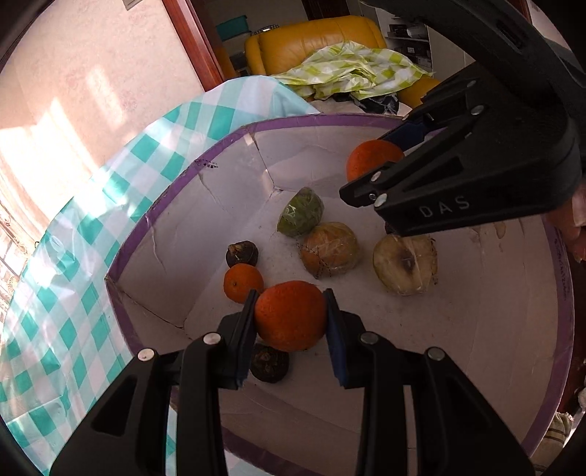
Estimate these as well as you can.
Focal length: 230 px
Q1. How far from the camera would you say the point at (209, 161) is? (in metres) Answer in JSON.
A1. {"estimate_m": 0.24}

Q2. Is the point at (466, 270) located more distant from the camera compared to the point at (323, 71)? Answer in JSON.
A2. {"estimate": false}

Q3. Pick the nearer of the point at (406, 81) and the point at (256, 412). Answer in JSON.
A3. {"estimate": "point at (256, 412)"}

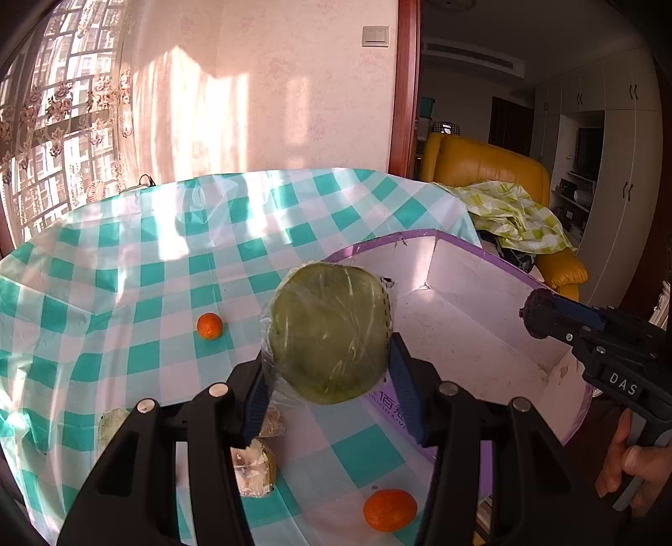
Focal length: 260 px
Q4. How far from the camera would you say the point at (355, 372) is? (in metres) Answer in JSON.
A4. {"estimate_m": 0.10}

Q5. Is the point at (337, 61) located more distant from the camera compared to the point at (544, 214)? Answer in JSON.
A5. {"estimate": false}

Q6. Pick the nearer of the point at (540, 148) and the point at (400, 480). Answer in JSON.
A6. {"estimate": "point at (400, 480)"}

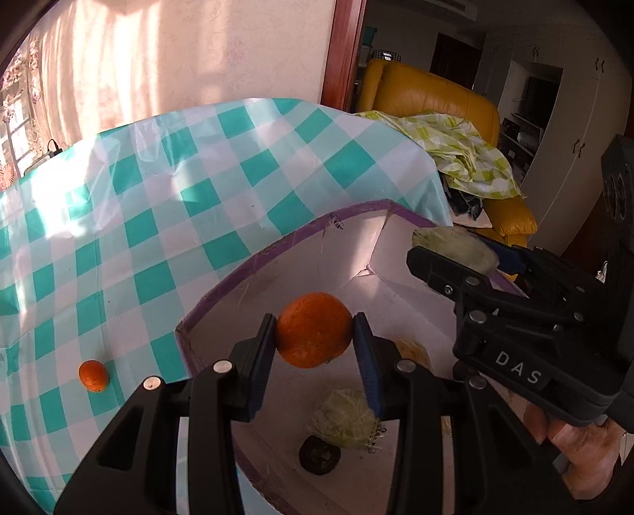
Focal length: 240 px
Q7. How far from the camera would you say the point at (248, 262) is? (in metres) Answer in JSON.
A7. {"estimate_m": 0.16}

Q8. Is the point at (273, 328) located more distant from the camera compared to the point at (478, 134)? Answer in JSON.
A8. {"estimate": false}

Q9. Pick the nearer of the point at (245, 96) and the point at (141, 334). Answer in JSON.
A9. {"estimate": "point at (141, 334)"}

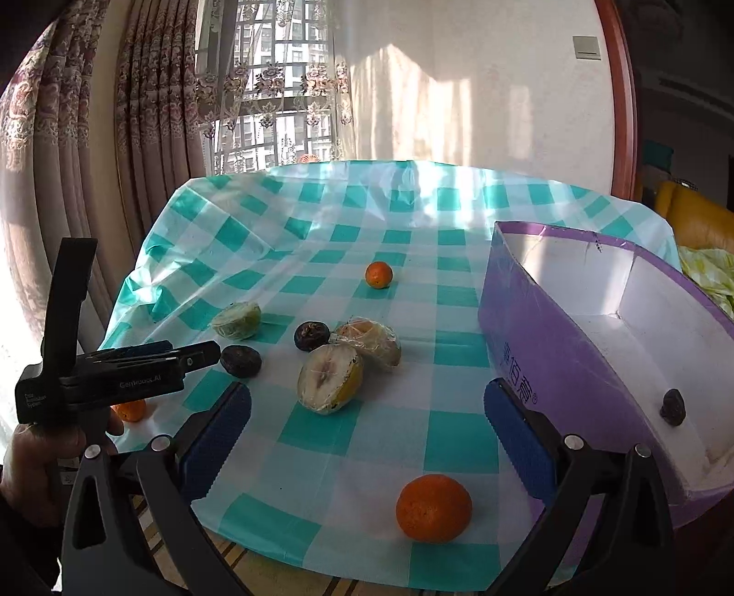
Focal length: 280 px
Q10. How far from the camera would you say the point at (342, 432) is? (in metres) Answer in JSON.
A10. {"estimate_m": 0.20}

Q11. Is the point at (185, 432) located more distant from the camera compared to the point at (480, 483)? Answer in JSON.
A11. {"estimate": false}

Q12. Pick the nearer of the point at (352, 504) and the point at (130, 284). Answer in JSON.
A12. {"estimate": "point at (352, 504)"}

